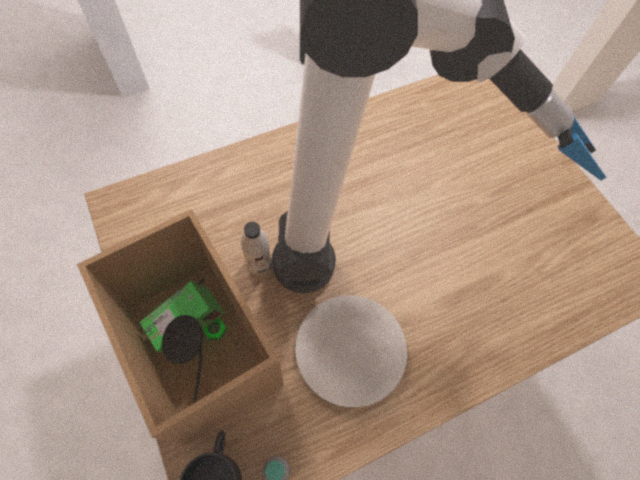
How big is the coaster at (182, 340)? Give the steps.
Physical size ≈ 8.3 cm
Endpoints: (182, 315), (182, 363)
Size in pixels = 363 − 315 = 48 px
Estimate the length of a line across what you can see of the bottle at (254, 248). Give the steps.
Physical size ≈ 4.9 cm
Endpoints: (243, 251), (268, 245)
Size in pixels = √((268 − 243)² + (251 − 245)²) = 26 px
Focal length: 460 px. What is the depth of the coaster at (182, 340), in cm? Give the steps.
Distance from the camera = focal length × physical size ÷ size in pixels = 460 × 8.3 ÷ 48 = 79.5 cm
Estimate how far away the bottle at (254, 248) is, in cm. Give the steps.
Distance from the camera = focal length × physical size ÷ size in pixels = 460 × 4.9 ÷ 26 = 86.7 cm
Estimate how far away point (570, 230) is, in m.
1.052
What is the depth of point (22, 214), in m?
1.753
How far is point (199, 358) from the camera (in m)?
0.882
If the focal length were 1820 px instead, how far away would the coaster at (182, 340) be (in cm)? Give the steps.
Distance from the camera = focal length × physical size ÷ size in pixels = 1820 × 8.3 ÷ 48 = 314.7 cm
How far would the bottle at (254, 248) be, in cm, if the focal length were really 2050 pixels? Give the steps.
Distance from the camera = focal length × physical size ÷ size in pixels = 2050 × 4.9 ÷ 26 = 386.3 cm
